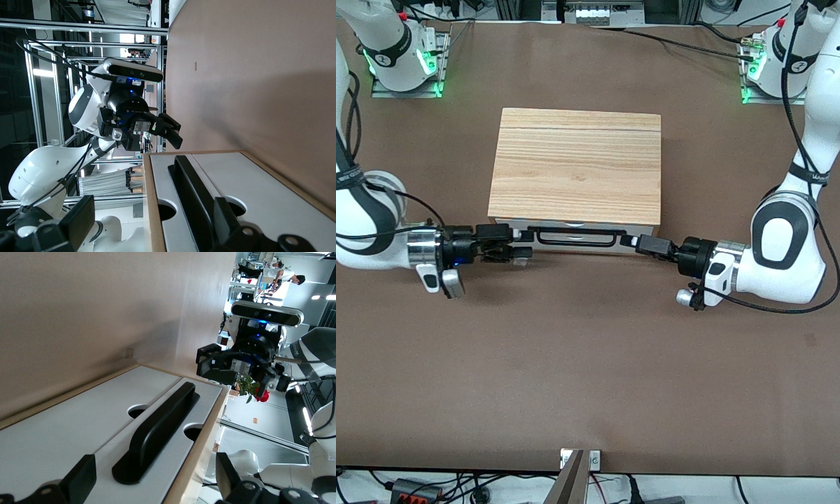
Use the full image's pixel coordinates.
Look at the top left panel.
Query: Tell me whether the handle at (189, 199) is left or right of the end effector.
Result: Right.
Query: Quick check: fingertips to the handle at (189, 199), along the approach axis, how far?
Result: 5.5 centimeters.
